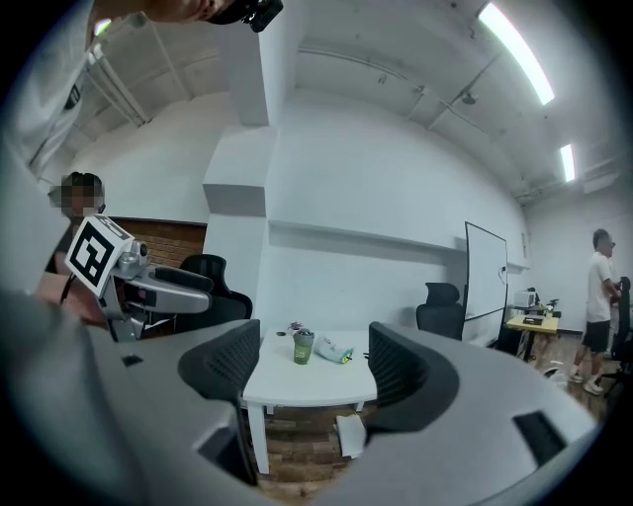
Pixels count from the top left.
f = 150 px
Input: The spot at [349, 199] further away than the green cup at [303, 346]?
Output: Yes.
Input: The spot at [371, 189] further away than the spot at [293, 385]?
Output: Yes.
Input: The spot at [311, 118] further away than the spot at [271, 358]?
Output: Yes.
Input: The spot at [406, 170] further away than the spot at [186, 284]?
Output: Yes.
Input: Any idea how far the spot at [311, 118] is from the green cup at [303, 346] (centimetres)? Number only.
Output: 167.0
